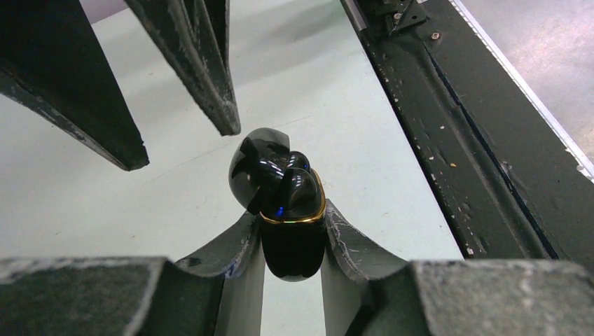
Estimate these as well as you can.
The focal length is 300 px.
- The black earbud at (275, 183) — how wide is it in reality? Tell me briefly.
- The estimated width of the black earbud at (275, 183) is 2.4 cm.
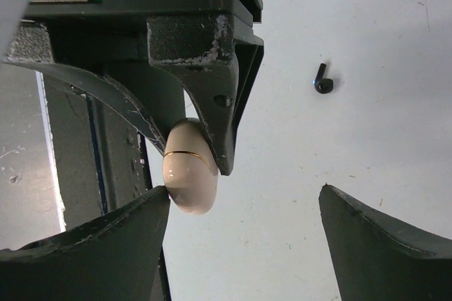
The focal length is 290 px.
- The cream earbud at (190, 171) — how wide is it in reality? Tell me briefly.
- The estimated width of the cream earbud at (190, 171) is 2.8 cm.
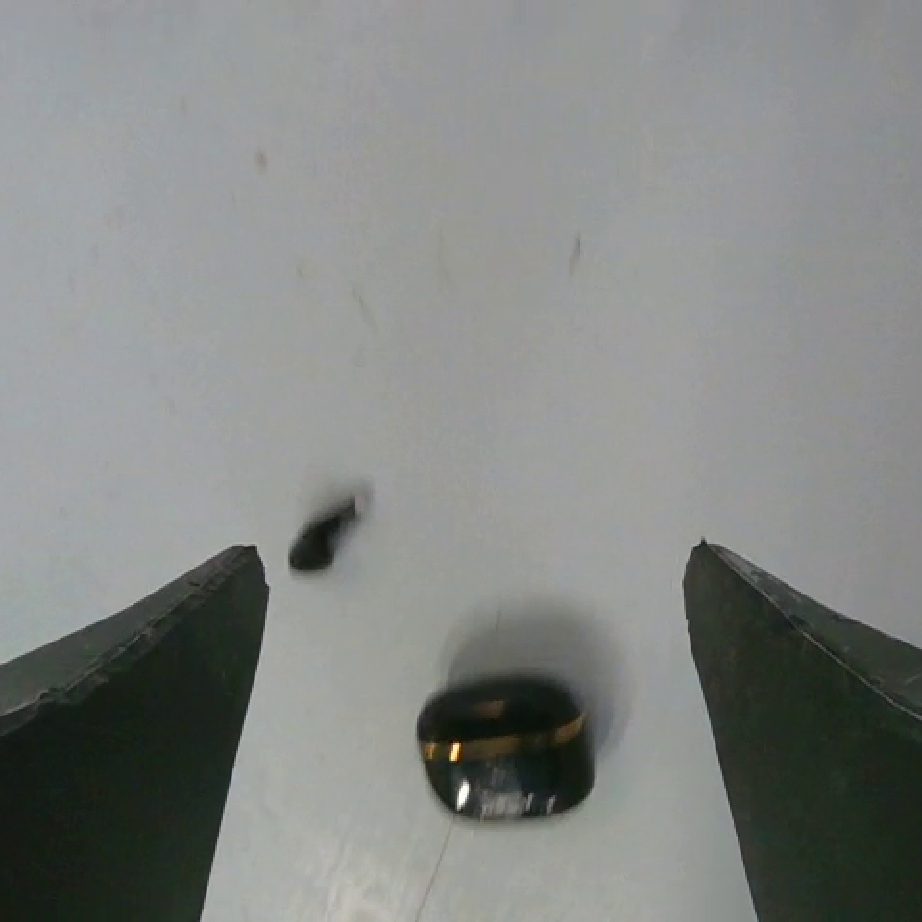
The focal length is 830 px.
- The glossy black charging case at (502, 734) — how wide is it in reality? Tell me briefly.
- The estimated width of the glossy black charging case at (502, 734) is 5.0 cm.
